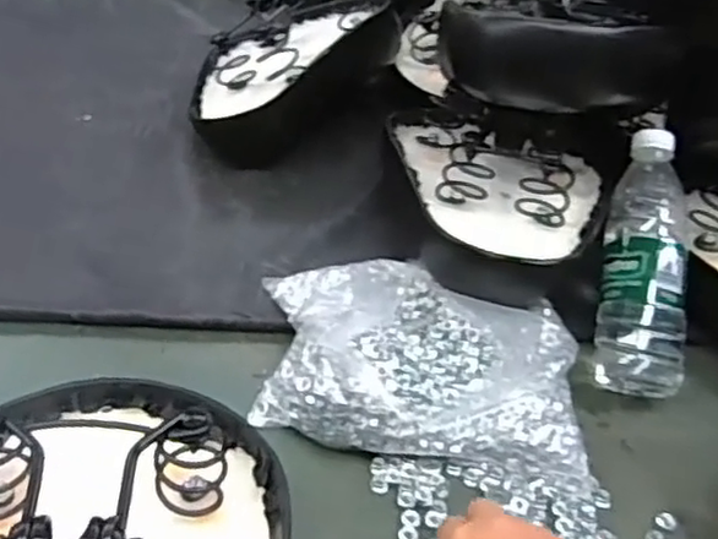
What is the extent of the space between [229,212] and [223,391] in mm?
195

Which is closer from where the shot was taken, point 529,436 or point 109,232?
point 529,436

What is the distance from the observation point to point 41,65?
2.980 feet

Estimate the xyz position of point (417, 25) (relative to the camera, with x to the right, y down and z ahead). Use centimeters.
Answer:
(6.8, -28.9, 91.7)

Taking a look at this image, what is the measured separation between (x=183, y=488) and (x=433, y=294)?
281 millimetres

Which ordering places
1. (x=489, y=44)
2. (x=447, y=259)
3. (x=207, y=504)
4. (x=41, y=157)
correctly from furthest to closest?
1. (x=41, y=157)
2. (x=447, y=259)
3. (x=489, y=44)
4. (x=207, y=504)

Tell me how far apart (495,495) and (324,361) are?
0.150 meters

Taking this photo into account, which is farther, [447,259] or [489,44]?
[447,259]

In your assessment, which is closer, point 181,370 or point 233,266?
point 181,370

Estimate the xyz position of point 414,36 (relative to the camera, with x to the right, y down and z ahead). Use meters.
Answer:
(0.065, -0.275, 0.915)

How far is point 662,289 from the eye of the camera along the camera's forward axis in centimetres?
66.0

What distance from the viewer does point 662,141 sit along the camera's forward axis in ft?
2.323

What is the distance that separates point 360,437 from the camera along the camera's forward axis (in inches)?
22.59

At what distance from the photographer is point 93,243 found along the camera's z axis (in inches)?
27.18

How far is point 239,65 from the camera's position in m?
0.832

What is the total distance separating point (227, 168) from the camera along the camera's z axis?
799mm

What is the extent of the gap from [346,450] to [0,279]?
32.4 centimetres

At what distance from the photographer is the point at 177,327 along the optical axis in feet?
2.134

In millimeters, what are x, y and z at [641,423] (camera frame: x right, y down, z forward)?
(222, 120, 666)

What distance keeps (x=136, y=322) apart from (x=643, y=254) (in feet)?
1.367

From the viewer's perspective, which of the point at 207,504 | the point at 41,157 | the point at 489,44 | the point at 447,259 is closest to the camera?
the point at 207,504

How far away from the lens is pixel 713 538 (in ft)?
1.911

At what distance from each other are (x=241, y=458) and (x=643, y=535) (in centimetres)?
28.6
